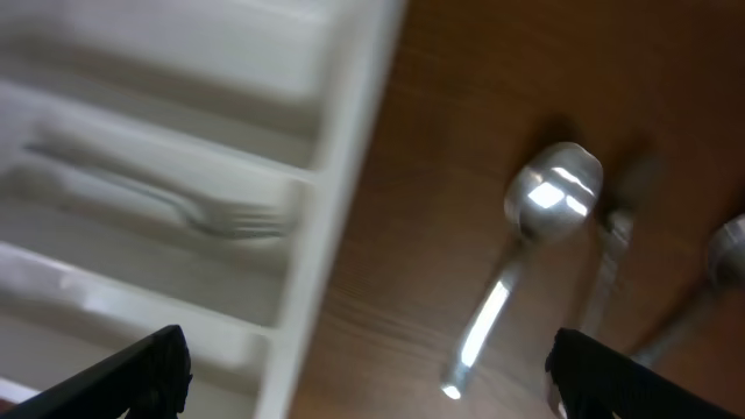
For the fingers to line up with the spoon at <554, 187>, the hand should shift 11.4cm to the right.
Relative to my fingers, the fork at <228, 220> is on my left.
The gripper's remaining advance to be level with the spoon at <554, 187> is 14.5cm.
The forward offset of the fork at <228, 220> from the gripper's fingertips along the gripper's pointing direction is 17.3cm.
